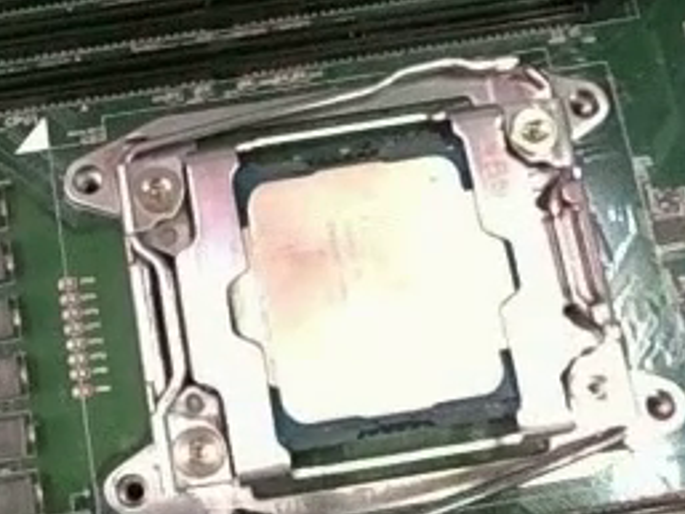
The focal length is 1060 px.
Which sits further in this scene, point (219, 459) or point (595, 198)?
point (595, 198)

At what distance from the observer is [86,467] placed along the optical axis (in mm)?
185

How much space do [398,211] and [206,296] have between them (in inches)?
1.46

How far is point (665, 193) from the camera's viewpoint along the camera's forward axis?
0.682 feet

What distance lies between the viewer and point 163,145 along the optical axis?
192 millimetres

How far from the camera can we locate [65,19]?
192 mm

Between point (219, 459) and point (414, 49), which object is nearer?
point (219, 459)

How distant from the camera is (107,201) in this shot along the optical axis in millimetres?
191

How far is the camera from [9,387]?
0.178 metres

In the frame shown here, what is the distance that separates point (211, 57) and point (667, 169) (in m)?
0.087

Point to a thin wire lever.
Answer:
(470, 496)

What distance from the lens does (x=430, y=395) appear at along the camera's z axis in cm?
18.9

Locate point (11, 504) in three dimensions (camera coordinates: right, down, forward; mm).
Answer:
(-55, 42, 175)

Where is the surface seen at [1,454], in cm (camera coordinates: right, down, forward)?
(-5.8, 3.4, 17.6)

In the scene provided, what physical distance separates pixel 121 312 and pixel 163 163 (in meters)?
0.028

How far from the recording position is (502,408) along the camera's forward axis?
0.629 ft

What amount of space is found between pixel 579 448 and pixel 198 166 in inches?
3.24

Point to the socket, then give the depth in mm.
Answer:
(379, 280), 190 mm
